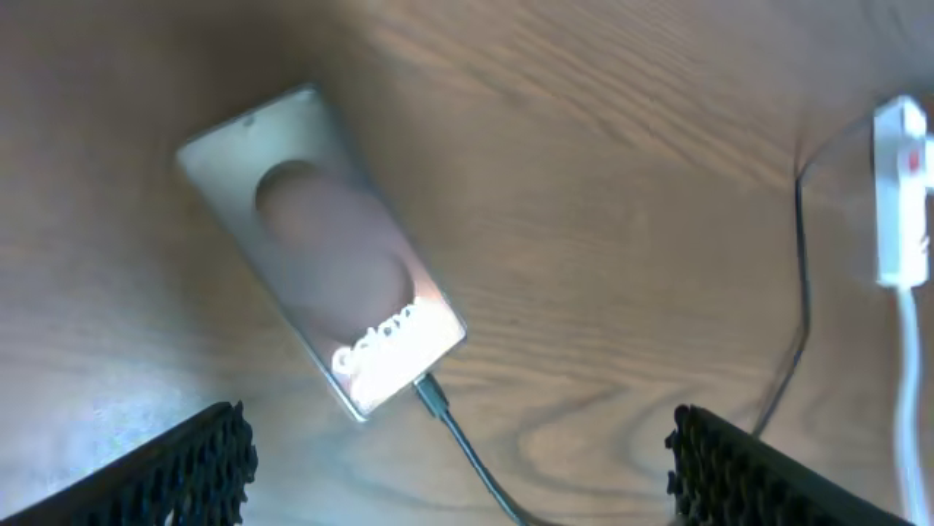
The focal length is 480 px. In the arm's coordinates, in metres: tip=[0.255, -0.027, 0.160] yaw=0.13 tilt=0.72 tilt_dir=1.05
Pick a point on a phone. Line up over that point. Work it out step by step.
Phone: pixel (273, 167)
Where the gripper would land: (314, 356)
Error right in the picture ≈ -0.024 m
Error up in the picture ≈ 0.095 m
Picture right, in the arm's axes = (cos(yaw), sin(yaw)) = (cos(0.13), sin(0.13)) = (0.992, 0.130)
Picture up, in the arm's axes = (-sin(yaw), cos(yaw)) = (-0.130, 0.992)
Move = error right × picture right + error up × picture up = -0.024 × (0.992, 0.130) + 0.095 × (-0.130, 0.992) = (-0.036, 0.091) m
Goal = tip + move = (0.255, -0.027) + (-0.036, 0.091) = (0.219, 0.064) m
Distance to move = √((-0.036)² + 0.091²) = 0.098 m
Lined up before moving (within 0.02 m)? 0.098 ≥ 0.02, so no
